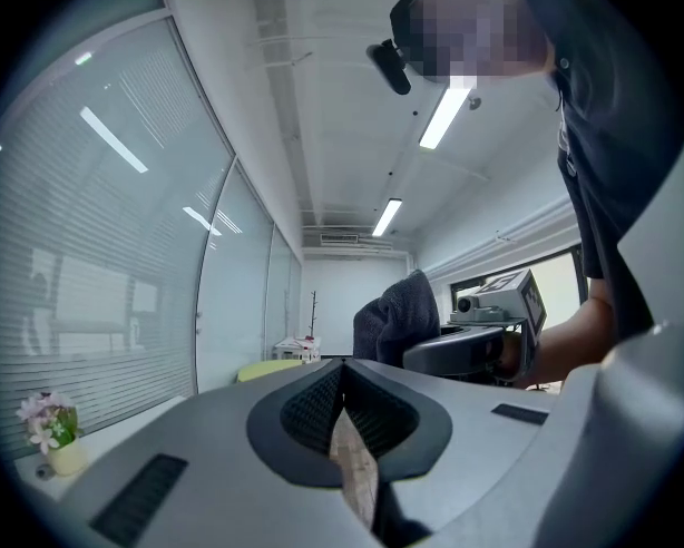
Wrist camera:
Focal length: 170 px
1. Camera-wise, the point at (351, 285) or the point at (311, 169), which is closer?
The point at (311, 169)
2. Depth reading at the point at (465, 232)?
~2.45 m
3. How far apart, point to point, are the point at (478, 363) and the point at (432, 180)?
~3.01 m
4. Give the depth of the point at (432, 180) relative to the camera.
~2.31 m
